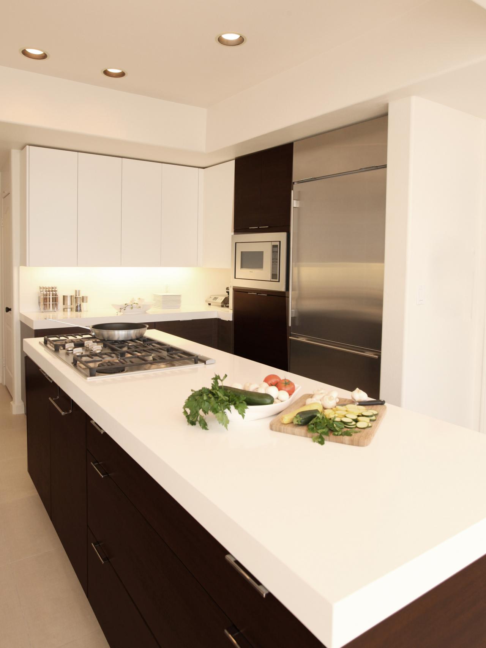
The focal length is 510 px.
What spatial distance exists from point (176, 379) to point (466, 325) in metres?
2.26

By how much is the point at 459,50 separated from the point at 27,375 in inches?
113

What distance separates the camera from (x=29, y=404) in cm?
298

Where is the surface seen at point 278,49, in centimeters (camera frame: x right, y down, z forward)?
(21, -168, 312)

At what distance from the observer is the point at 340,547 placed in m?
0.89

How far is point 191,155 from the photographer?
461cm

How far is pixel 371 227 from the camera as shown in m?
3.28

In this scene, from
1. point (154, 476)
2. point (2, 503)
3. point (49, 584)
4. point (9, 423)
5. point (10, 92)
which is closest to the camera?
point (154, 476)

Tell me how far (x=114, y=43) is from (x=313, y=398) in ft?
8.58

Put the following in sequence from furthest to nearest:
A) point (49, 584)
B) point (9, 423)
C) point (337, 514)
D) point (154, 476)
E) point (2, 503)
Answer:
point (9, 423), point (2, 503), point (49, 584), point (154, 476), point (337, 514)

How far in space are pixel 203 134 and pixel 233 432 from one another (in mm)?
3571

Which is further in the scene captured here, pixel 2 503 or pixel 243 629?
pixel 2 503

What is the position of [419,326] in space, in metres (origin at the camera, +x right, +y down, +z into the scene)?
(1.07, 0.01, 3.10)

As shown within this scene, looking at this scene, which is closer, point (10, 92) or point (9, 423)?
point (10, 92)

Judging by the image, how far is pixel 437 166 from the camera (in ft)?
10.0

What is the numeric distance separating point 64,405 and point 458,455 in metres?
1.64

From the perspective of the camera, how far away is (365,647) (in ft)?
2.81

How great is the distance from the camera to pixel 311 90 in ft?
10.7

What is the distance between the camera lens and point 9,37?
3.02 meters

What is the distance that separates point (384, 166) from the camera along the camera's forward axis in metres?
3.13

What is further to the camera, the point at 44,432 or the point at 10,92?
the point at 10,92

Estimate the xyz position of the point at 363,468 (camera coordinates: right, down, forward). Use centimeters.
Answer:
(29, 35, 123)

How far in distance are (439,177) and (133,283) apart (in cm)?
327
